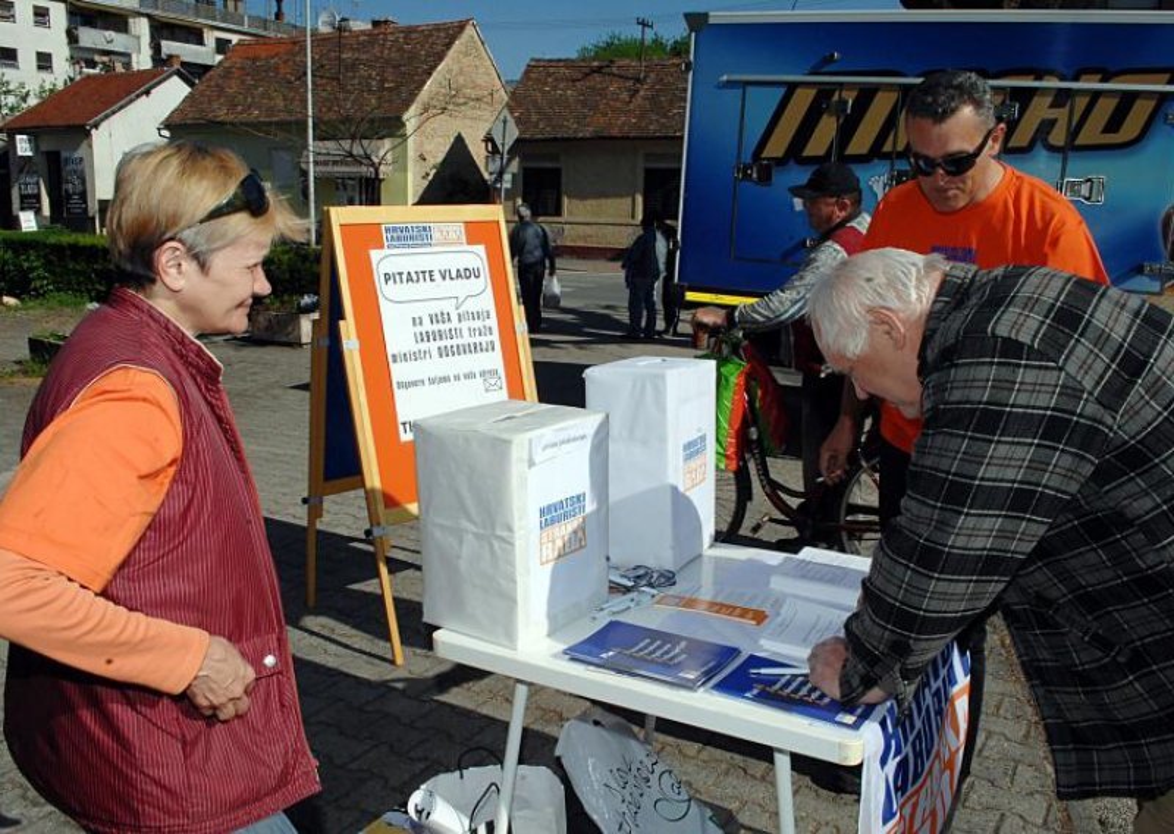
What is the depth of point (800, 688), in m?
1.930
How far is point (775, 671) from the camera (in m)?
2.023
